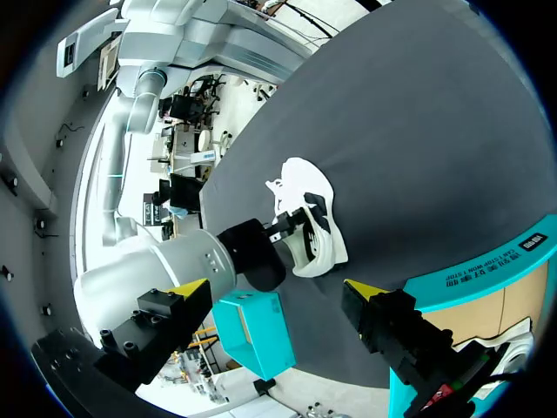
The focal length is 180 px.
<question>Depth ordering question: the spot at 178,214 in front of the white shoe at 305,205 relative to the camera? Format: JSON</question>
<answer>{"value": false}</answer>
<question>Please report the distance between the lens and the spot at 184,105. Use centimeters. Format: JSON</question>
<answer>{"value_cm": 253.6}</answer>
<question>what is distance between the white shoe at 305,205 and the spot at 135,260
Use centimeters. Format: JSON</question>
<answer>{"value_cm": 31.3}</answer>
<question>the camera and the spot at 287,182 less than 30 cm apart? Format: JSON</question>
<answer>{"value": false}</answer>
